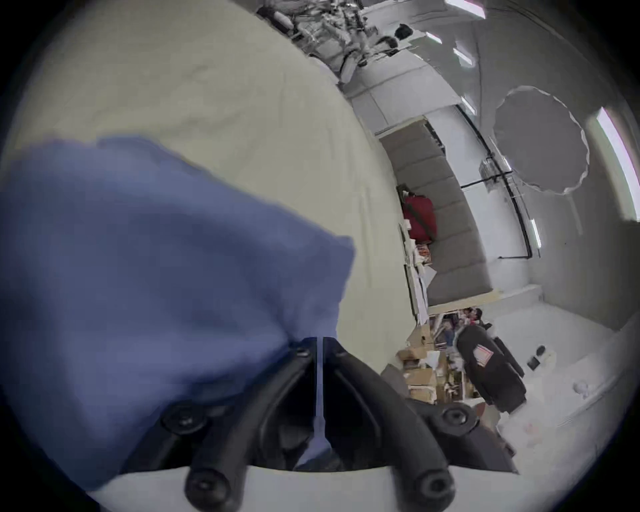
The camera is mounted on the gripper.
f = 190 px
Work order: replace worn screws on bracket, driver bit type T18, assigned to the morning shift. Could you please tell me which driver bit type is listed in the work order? The work order lists driver bit type T18.
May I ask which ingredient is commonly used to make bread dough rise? Yeast
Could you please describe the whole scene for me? A black gripper is holding the edge of a blue cloth that lies on a pale yellowish surface. Behind it is an indoor room with a grey padded panel, a red item, a dark chair and some cluttered boxes. Bright strip lights are on the ceiling, and the wide-angle view appears tilted.
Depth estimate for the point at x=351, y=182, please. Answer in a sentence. The distance from the camera to the point at x=351, y=182 is 13.9 in.
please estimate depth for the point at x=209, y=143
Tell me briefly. The scene depth at the point at x=209, y=143 is 4.6 in.
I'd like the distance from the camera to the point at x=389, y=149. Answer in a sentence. By my estimate, the point at x=389, y=149 is 41.8 in from the camera.
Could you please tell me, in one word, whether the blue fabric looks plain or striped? Plain
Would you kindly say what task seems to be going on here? The gripper seems to be handling a piece of blue cloth, possibly to fold or move it.
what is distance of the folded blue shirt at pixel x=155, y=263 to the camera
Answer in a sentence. The camera's distance to the folded blue shirt at pixel x=155, y=263 comes out to 3.0 in.
